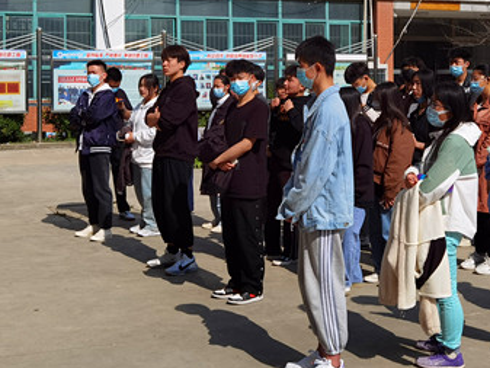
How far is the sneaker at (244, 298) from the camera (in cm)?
640.5
